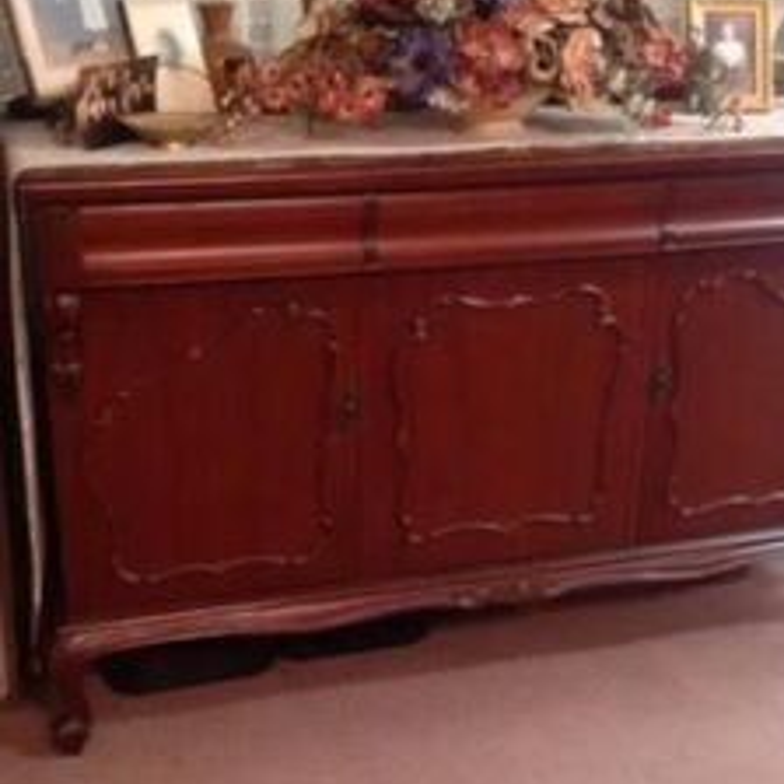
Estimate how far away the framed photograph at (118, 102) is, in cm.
209.0
